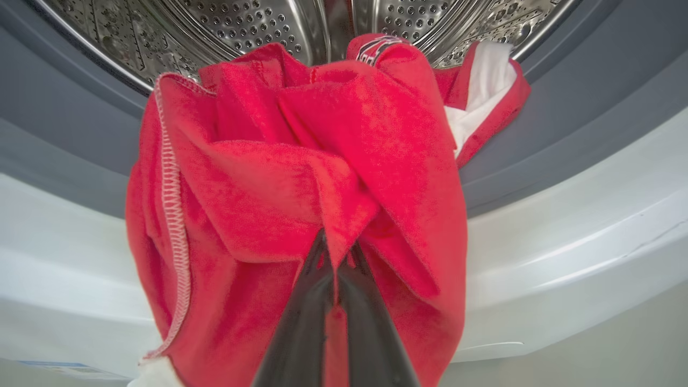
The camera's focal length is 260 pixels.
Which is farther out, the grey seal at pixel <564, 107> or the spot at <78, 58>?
The spot at <78, 58>.
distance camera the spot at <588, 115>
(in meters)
Its depth is about 0.10 meters.
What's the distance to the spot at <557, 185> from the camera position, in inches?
Close to 5 inches.
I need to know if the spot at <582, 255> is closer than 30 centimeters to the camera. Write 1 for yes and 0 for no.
1
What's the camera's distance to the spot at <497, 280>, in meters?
About 0.18 meters.
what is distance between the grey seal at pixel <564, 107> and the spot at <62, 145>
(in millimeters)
Straight line: 223 millimeters.
